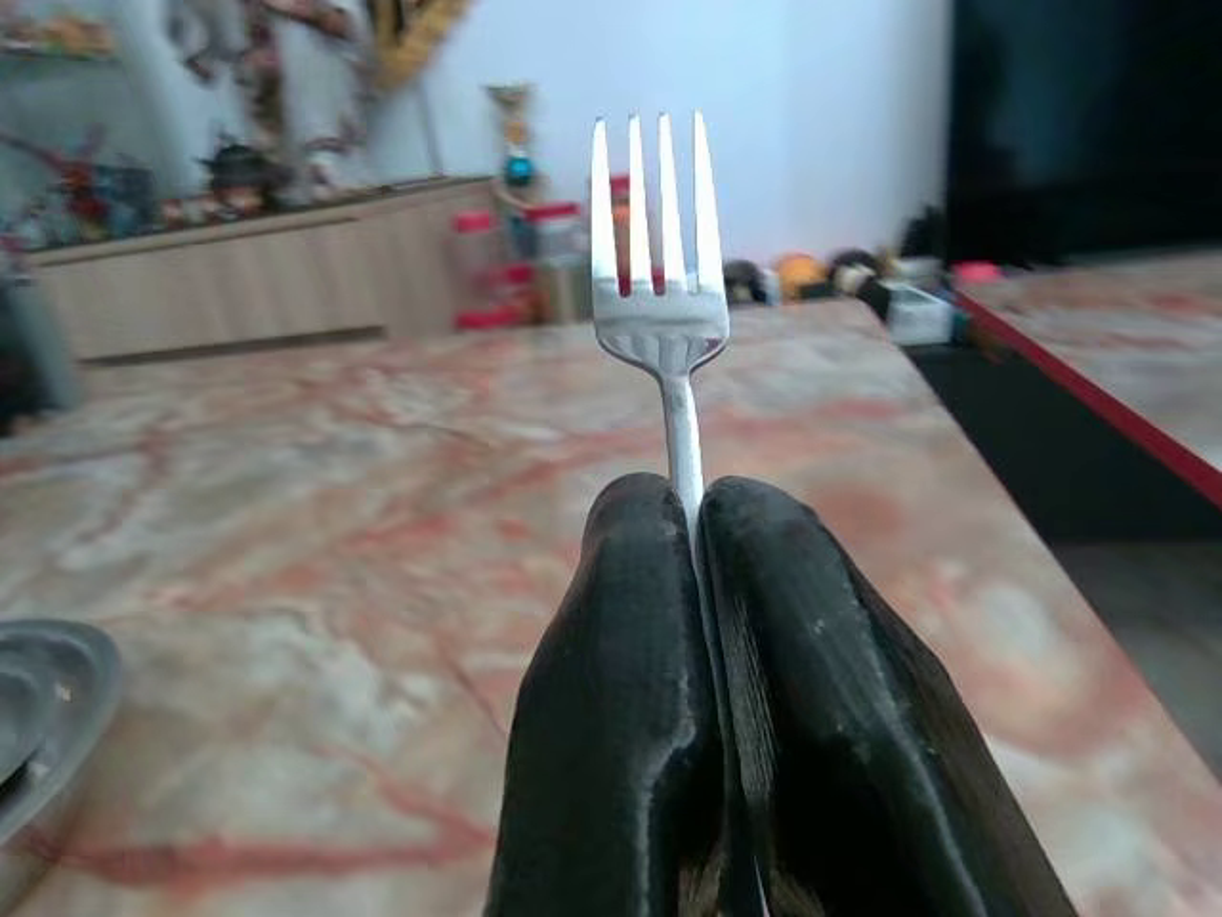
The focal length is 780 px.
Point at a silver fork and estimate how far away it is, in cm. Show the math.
Position in the image: (673, 333)
Edge pixels: (596, 334), (729, 320)
Span in the image = sqrt((729 - 596)^2 + (334 - 320)^2) = 134 px
True span: about 2.2 cm
Depth = focal length * true span / span in the image = 780 * 2.2 / 134 = 12.8 cm
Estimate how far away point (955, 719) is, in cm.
6.1
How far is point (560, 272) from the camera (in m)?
1.222
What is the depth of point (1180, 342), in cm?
54.7
